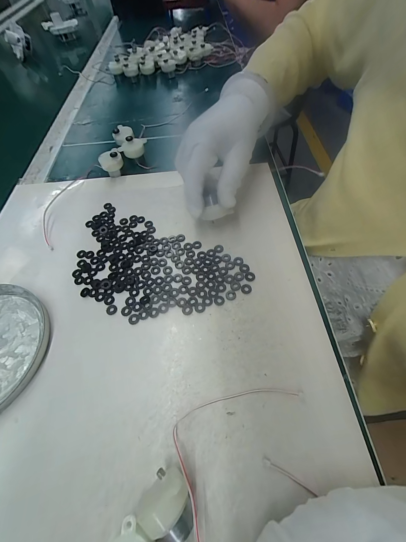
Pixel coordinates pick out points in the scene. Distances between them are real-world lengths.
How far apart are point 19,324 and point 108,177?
0.741 feet

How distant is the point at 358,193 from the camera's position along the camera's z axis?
0.20 meters

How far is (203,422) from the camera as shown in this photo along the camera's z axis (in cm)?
17.5

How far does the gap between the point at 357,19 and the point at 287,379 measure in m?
0.35

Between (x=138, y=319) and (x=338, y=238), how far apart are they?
22.1 centimetres

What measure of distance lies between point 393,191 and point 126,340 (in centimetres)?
26.2

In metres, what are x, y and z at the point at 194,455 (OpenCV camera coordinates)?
(-0.006, 0.137, 0.165)

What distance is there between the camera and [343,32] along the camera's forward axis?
0.800 ft

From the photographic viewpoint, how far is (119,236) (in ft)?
0.90

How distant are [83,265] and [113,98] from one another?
0.42 m

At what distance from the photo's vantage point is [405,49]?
17.5 cm

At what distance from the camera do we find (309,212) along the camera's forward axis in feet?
0.96

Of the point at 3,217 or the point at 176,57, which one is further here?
the point at 176,57

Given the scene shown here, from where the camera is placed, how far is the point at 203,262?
0.25 meters

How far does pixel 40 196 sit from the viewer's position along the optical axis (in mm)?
319

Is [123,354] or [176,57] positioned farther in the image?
[176,57]

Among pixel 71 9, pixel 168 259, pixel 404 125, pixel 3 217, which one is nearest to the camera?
pixel 404 125

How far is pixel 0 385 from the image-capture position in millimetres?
196

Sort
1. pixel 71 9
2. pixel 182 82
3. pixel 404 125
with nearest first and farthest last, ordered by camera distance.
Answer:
1. pixel 404 125
2. pixel 182 82
3. pixel 71 9

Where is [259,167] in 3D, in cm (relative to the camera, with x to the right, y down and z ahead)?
(8.3, -15.3, 32.8)

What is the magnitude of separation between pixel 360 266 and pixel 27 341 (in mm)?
332

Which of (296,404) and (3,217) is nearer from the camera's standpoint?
(296,404)

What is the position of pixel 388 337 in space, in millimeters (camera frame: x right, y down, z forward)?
(169, 60, 203)
